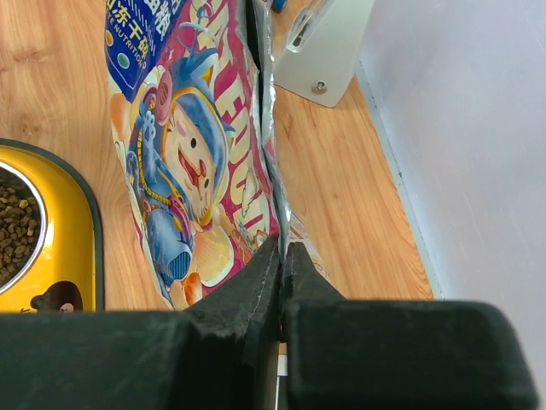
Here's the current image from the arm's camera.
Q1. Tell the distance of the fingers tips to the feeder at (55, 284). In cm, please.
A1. 27.8

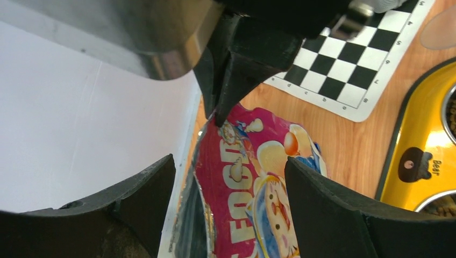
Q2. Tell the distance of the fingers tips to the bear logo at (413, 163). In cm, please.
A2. 30.7

